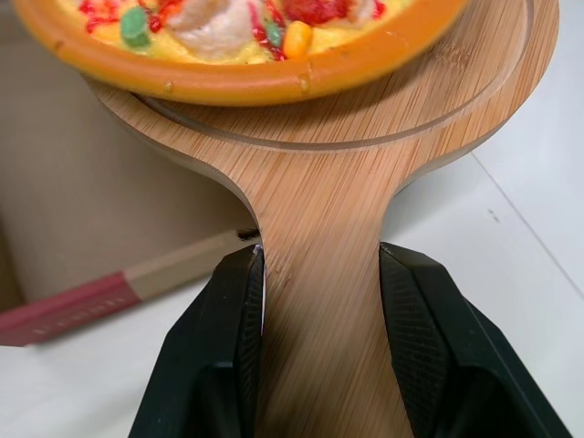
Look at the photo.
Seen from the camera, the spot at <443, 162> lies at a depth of 126mm.
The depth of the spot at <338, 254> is 99mm.
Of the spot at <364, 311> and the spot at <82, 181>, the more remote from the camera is the spot at <82, 181>.
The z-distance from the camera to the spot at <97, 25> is 111mm.
